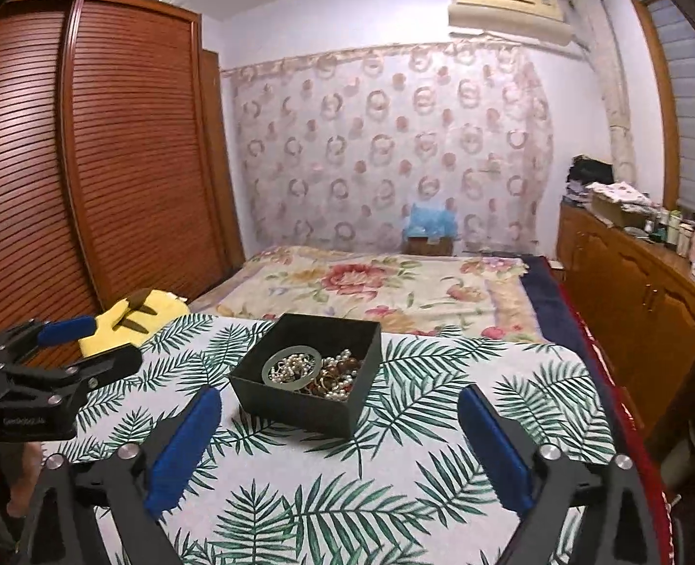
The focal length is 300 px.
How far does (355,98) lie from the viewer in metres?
1.820

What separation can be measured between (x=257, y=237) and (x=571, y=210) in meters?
2.431

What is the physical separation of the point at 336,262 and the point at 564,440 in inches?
51.30

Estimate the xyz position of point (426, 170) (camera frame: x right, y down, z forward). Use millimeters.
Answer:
(546, -788, 1945)

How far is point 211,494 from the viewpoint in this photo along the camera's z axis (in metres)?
0.203

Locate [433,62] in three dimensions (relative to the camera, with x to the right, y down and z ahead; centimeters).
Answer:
(58.7, -150.9, 158.2)

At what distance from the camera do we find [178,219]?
1.109 metres

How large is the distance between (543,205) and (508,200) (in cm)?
29.2

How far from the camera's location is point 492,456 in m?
0.076

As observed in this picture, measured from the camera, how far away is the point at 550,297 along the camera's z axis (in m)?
0.976

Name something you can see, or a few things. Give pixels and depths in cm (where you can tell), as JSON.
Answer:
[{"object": "box", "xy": [302, 406], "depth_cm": 25.6}, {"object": "wooden wardrobe", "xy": [97, 172], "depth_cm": 68.1}, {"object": "bangle", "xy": [292, 365]}]

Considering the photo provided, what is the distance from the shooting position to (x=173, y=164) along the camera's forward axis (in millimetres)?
1038

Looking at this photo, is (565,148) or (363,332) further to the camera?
(565,148)

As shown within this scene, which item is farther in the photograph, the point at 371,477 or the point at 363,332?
the point at 363,332

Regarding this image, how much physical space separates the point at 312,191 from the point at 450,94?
124.1 centimetres

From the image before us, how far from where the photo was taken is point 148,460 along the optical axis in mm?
59

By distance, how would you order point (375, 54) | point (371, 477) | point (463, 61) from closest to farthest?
point (371, 477), point (463, 61), point (375, 54)

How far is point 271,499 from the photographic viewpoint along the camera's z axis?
202 mm
